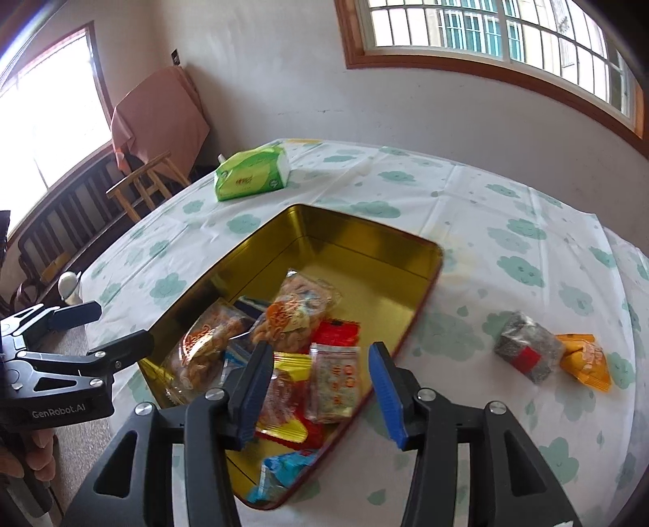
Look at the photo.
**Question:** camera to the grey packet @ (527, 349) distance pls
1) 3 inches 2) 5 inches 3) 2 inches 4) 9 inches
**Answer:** 2) 5 inches

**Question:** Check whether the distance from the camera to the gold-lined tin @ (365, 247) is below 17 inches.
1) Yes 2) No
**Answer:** 1) Yes

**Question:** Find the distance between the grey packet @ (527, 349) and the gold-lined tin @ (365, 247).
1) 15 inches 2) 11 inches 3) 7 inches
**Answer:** 3) 7 inches

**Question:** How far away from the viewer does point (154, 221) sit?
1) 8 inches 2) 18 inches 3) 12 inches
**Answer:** 2) 18 inches

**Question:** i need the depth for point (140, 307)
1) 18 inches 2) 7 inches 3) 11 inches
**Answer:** 3) 11 inches

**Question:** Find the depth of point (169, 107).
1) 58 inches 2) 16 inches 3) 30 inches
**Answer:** 1) 58 inches

